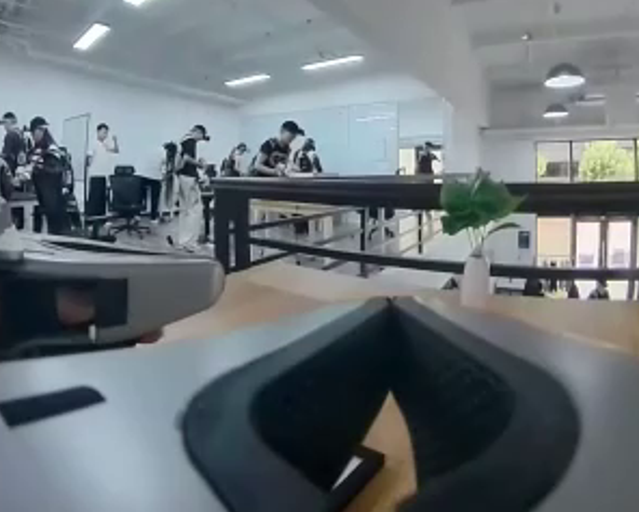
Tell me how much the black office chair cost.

The photo doesn't show what the chair cost, so I can't tell.

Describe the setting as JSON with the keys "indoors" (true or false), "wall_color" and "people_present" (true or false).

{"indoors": true, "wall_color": "white", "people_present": true}

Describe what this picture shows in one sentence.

Behind the dark jaws of a gripper in the foreground, a small green plant in a pale vase stands on a wooden surface by a dark railing, with several people standing and working in a bright, white-walled room beyond.

What's the straight distance from the green plant at <473, 225> over to the spot at <355, 143>?

Best guess: 530 centimetres.

